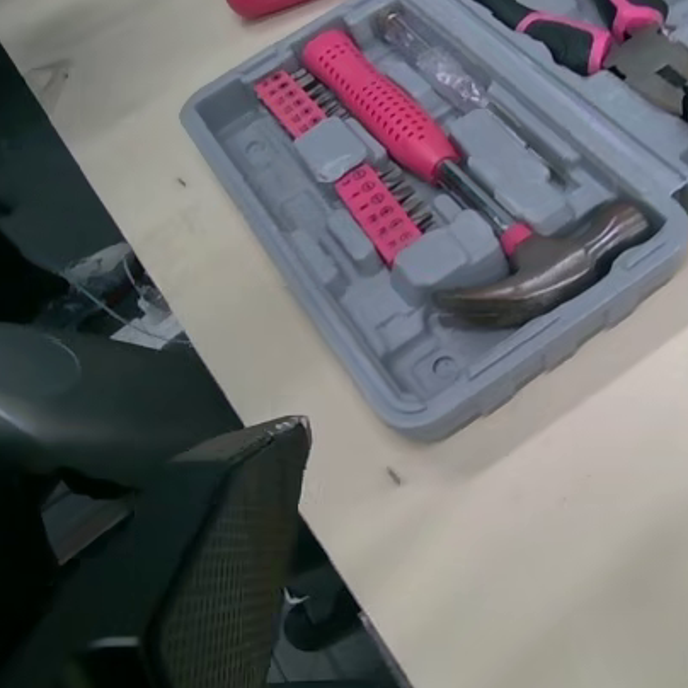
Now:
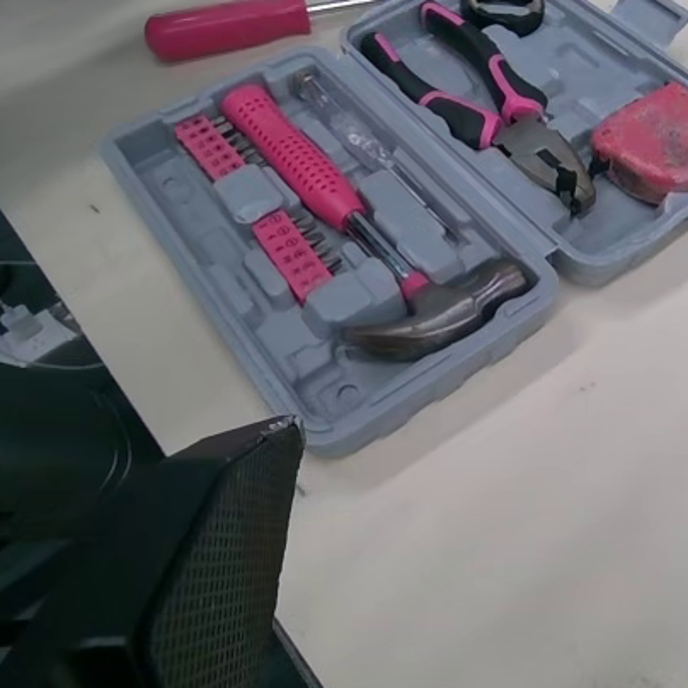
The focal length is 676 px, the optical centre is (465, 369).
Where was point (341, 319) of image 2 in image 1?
[433, 282]
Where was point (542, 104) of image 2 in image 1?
[661, 12]
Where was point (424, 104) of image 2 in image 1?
[522, 30]
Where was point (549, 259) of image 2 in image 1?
[676, 197]
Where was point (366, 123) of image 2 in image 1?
[457, 58]
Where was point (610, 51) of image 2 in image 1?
out of view
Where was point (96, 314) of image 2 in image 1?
[182, 292]
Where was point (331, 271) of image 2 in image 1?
[421, 229]
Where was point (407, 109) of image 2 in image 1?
[503, 38]
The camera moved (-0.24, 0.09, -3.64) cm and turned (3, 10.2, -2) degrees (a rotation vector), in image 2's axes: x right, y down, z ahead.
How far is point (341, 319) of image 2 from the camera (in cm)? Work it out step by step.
Match in image 1: (433, 282)
Lens distortion: small
Without the rotation = (433, 282) rotated by (-3, -10.2, 2) degrees = (313, 313)
Shift in x = 313 - 341 = -28 px
Pixels from centre = 313 - 465 = -152 px
Depth = (focal length * move right - pixels from centre * move ahead) / shift = (676 * (-0.24) - (-152) * (-3.64)) / (-28) = (-162.24 - 553.28) / (-28) = -715.52 / (-28) = 25.6 cm
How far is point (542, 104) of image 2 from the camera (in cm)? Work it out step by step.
Match in image 1: (661, 12)
Lens distortion: small
Without the rotation = (661, 12) rotated by (-3, -10.2, 2) degrees = (543, 72)
Shift in y = 72 - 104 = -32 px
Pixels from centre = 72 - 369 = -297 px
Depth = (focal length * move down - pixels from centre * move ahead) / shift = (676 * 0.09 - (-297) * (-3.64)) / (-32) = (60.84 - 1081.08) / (-32) = -1020.24 / (-32) = 31.9 cm
